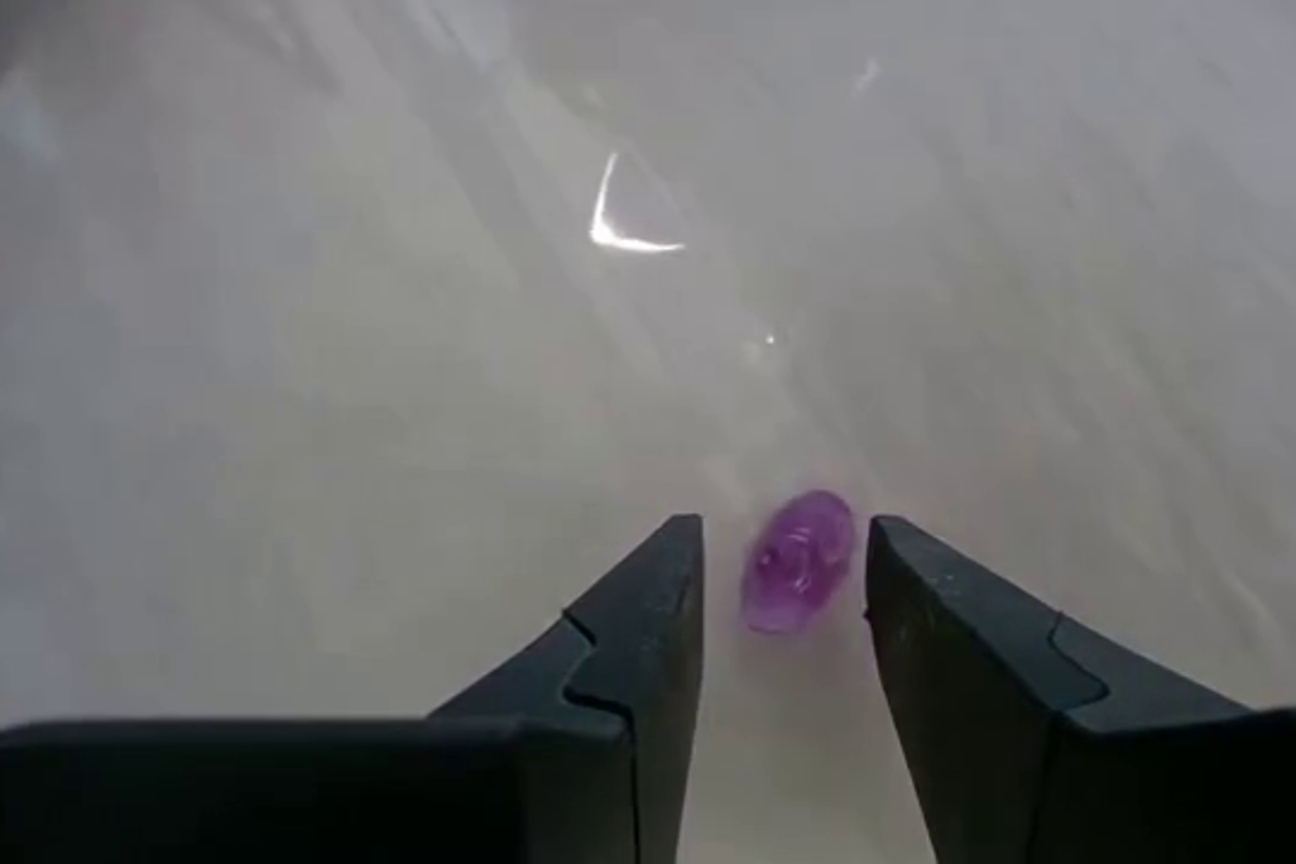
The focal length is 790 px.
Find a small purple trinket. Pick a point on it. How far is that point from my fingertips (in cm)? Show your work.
Where the fingertips would meet: at (807, 564), depth ~ 10.9 cm
Small purple trinket: at (800, 553), depth ~ 12.5 cm
Ahead = object depth - fingertip depth = 12.5 - 10.9 = 1.6 cm
Right of the fingertips ~ 0.0 cm
Down from the fingertips ~ 0.1 cm
Total distance = sqrt(ahead**2 + right**2 + down**2) = sqrt(1.6**2 + 0.0**2 + 0.1**2) = 1.6 cm
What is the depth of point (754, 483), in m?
0.129
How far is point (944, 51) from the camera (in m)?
0.131
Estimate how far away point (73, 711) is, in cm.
17.0
